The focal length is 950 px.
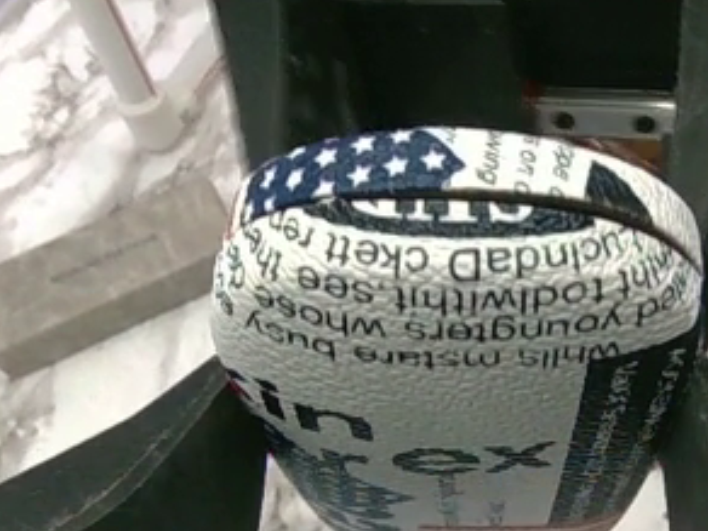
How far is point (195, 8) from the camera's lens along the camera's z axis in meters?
0.80

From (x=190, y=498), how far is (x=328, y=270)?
0.104 ft

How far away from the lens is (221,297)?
4.35 inches

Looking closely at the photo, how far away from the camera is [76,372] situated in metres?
0.62

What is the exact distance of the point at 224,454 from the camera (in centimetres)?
12.3

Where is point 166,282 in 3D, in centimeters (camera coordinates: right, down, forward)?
(-11.2, 1.0, 60.8)

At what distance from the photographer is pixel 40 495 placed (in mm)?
93

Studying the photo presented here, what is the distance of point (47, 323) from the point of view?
1.962 ft

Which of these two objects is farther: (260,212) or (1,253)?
(1,253)

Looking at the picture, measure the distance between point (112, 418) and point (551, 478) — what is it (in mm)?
499

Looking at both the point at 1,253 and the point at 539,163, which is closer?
the point at 539,163

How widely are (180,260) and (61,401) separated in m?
0.11

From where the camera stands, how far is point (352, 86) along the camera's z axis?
0.21m

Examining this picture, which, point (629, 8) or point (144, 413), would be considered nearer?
point (144, 413)

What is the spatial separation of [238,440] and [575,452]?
0.146 feet

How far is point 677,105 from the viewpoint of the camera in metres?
0.16

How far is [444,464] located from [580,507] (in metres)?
0.03

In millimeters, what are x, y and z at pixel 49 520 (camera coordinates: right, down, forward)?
(-25, 22, 86)

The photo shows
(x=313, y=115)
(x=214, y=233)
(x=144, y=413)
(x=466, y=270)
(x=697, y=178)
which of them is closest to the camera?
(x=466, y=270)

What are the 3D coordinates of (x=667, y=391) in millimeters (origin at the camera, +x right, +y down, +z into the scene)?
(39, 16, 116)

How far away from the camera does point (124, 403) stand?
1.957 ft

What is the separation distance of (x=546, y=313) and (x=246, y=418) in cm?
5.1

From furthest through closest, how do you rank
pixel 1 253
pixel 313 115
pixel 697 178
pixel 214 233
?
pixel 1 253
pixel 214 233
pixel 313 115
pixel 697 178
